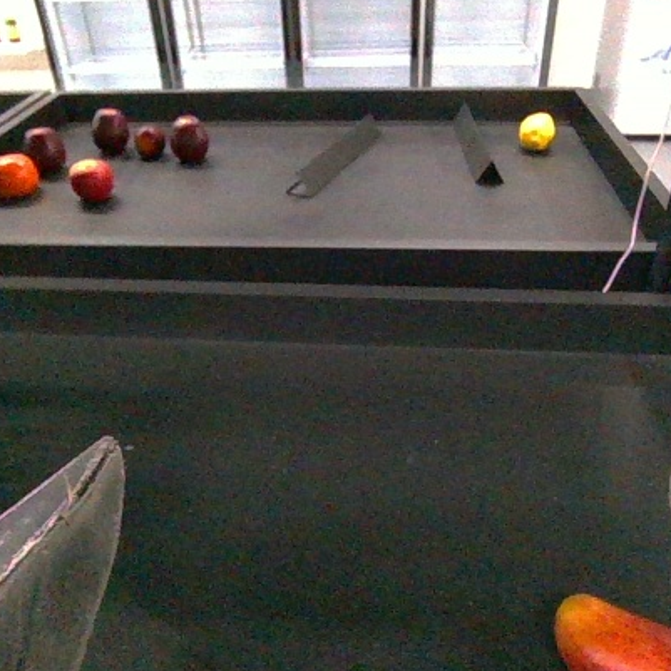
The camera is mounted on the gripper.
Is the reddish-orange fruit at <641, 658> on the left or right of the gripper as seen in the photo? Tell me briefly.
Right.
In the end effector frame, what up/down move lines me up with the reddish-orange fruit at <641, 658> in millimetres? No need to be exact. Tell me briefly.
You need 343 millimetres down.
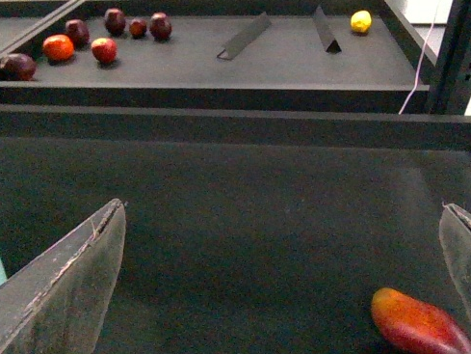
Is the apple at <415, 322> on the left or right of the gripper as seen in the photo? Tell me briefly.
Right.
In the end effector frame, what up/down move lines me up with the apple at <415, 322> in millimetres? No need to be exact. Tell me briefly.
You need 344 millimetres down.
